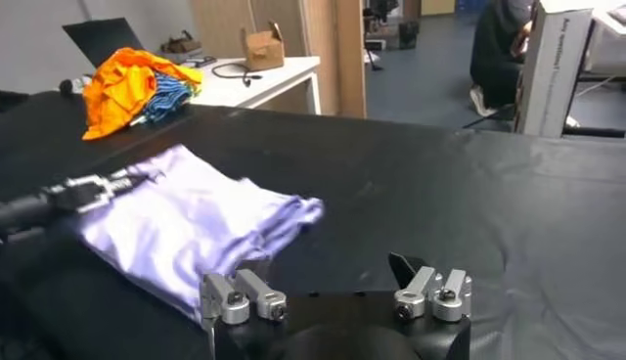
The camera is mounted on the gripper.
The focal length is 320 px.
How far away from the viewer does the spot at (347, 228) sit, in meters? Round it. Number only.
0.41
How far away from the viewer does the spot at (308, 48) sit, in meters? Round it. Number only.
2.18
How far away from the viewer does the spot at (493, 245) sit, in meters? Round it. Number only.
0.35
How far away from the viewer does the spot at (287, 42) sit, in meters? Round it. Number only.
2.24
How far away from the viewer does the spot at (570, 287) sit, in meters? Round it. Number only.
0.30
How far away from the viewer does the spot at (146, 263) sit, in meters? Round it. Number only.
0.34
